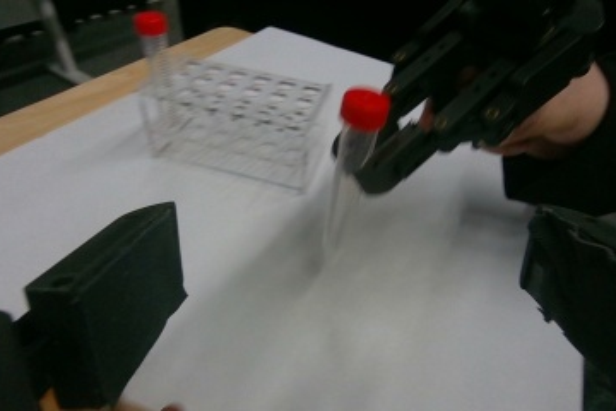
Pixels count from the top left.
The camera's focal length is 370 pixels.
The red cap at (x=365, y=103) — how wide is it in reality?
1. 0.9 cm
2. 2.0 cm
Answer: 2.
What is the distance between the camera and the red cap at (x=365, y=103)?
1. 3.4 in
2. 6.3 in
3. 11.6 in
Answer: 2.
